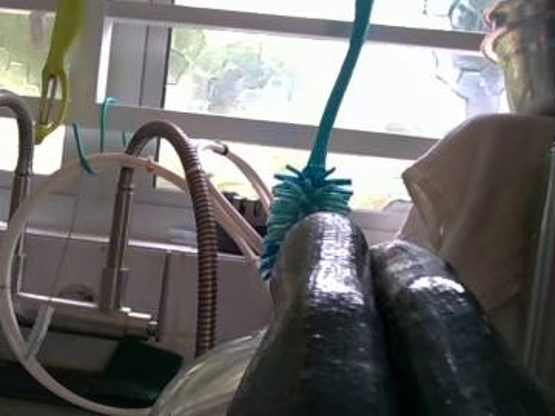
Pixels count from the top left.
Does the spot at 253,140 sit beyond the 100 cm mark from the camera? Nope
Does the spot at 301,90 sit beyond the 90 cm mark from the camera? Nope
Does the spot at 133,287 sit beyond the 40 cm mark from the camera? Yep
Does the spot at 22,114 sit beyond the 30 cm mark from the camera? Yep
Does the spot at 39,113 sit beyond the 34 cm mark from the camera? Yep
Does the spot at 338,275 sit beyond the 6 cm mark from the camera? Yep
